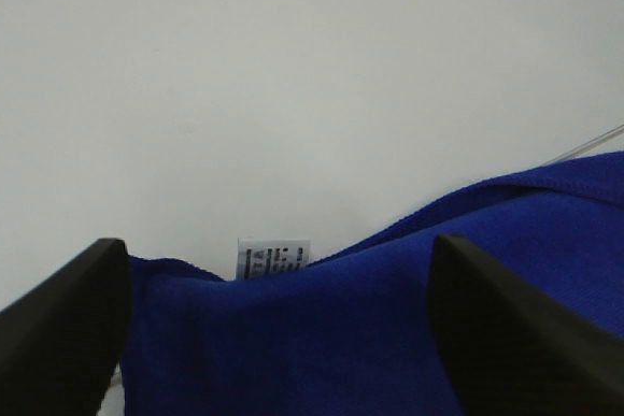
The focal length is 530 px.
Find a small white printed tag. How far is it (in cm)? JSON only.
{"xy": [272, 258], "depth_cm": 21.5}
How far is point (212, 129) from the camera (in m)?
0.270
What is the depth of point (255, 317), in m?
0.198
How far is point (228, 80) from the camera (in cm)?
29.3
